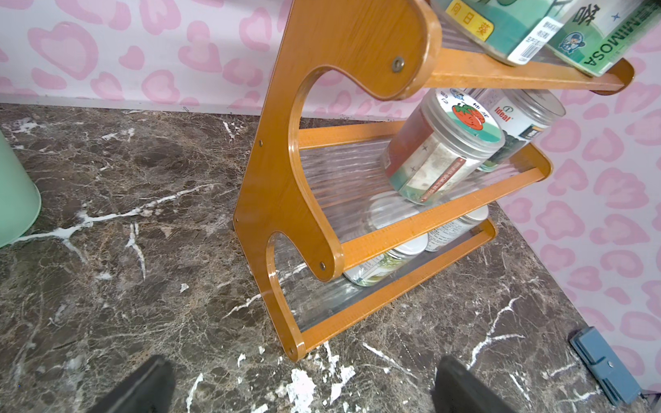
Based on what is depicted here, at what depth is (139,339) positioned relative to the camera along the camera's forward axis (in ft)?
0.84

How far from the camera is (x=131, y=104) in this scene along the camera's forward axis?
0.40 m

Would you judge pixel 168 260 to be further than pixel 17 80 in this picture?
No

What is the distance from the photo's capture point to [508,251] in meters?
0.63

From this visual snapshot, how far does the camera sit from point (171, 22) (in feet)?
1.21

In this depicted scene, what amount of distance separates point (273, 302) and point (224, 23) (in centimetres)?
38.4

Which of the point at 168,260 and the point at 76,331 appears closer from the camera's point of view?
the point at 76,331

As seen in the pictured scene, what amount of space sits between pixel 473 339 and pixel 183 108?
59.3cm

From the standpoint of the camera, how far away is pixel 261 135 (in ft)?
0.83

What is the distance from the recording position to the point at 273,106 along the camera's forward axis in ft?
0.74

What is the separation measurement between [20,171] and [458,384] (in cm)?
39.6

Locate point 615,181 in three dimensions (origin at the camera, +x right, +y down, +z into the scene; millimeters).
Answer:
(593, -49, 645)

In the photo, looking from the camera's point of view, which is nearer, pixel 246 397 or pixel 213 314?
pixel 246 397

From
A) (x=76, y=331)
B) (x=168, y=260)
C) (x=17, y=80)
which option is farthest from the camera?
(x=17, y=80)

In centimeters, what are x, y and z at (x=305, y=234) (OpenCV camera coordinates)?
(-2.2, 2.2, 22.6)

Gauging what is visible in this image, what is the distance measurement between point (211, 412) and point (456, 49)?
34.6cm

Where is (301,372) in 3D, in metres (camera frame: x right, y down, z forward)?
(-0.035, 0.181, 0.310)

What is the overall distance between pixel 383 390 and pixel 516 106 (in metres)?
0.36

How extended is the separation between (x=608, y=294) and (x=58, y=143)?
1.05 metres

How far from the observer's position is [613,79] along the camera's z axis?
1.319 ft

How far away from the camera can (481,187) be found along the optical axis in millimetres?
395

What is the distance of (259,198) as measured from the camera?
0.28m

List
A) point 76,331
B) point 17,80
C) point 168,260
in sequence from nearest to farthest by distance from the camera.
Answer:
point 76,331, point 168,260, point 17,80
